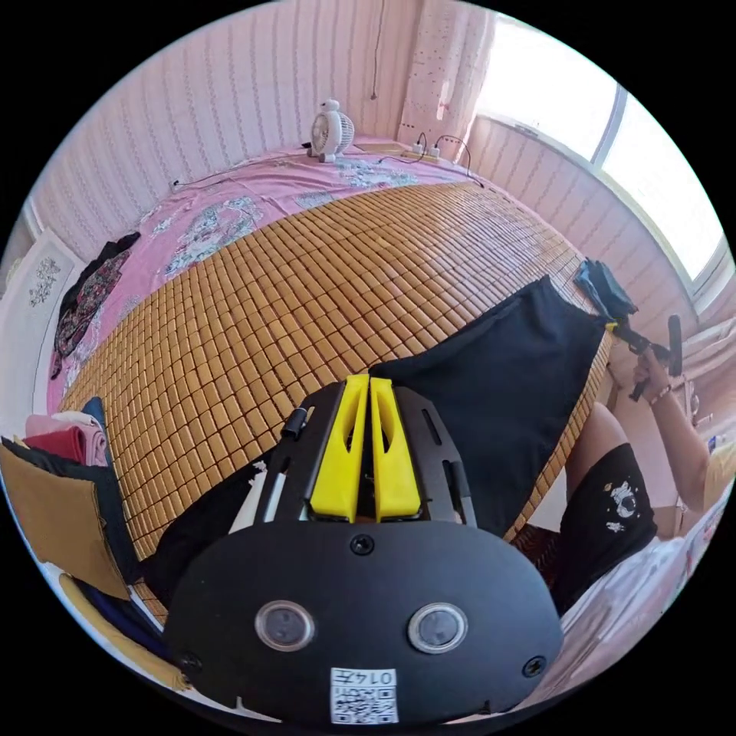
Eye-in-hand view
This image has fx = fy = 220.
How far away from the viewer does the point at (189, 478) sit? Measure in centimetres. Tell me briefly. Roughly 23.3 centimetres.
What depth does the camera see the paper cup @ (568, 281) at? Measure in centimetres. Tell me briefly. This photo doesn't show any paper cup.
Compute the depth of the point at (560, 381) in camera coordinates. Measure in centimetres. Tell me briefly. Around 32.9 centimetres.
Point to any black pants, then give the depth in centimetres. (505, 397), 30.9 centimetres
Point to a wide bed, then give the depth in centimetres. (307, 293), 37.1 centimetres
